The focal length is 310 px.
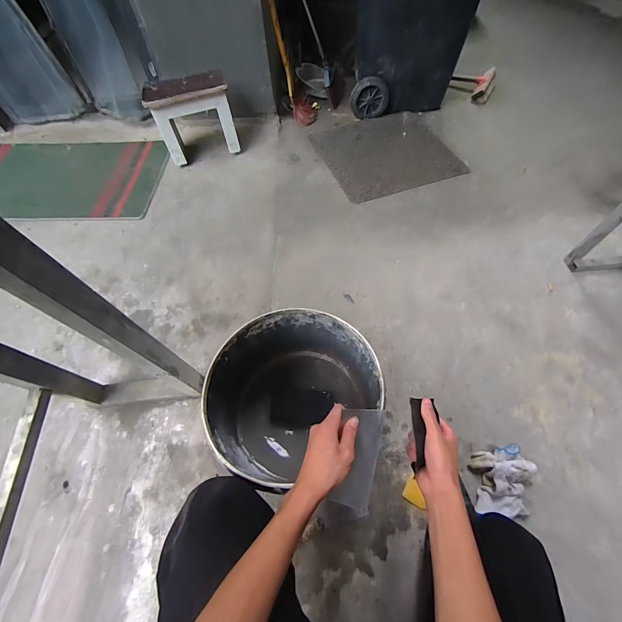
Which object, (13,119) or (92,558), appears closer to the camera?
(92,558)

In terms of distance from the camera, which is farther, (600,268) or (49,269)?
(600,268)

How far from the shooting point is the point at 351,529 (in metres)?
0.718

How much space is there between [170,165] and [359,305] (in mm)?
1015

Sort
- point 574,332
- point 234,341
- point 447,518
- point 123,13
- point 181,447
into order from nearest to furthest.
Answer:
point 447,518 → point 234,341 → point 181,447 → point 574,332 → point 123,13

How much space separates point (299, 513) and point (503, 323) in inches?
34.37

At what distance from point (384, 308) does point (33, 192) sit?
1608mm

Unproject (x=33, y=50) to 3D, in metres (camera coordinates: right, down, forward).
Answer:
(-1.104, -1.037, 1.244)

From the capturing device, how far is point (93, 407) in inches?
33.64

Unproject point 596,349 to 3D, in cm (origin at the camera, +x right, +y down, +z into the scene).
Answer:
(83.0, 11.1, 90.7)

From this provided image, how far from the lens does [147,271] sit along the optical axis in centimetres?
109.8

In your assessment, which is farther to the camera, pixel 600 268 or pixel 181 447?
pixel 600 268

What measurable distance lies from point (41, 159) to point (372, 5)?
61.11 inches

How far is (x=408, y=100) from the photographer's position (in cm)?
149.0

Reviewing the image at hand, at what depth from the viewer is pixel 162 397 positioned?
34.40 inches

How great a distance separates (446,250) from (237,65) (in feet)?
3.688

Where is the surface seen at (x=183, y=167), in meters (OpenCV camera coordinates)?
(-0.539, -0.604, 1.319)

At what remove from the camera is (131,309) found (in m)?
1.020

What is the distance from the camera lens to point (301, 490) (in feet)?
1.310

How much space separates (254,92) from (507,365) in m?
1.453

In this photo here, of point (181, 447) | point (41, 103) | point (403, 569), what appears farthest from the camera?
point (41, 103)

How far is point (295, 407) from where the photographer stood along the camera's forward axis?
70.2 centimetres

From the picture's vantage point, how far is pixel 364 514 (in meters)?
0.730
